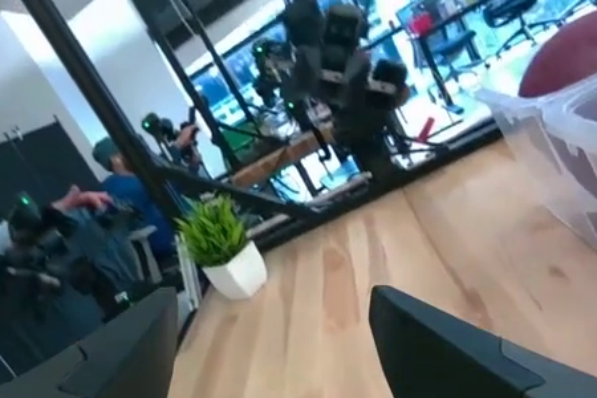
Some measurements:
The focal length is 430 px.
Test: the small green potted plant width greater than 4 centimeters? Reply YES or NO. YES
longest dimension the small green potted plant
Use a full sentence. A ruler laid along the small green potted plant would read about 16.1 centimeters.
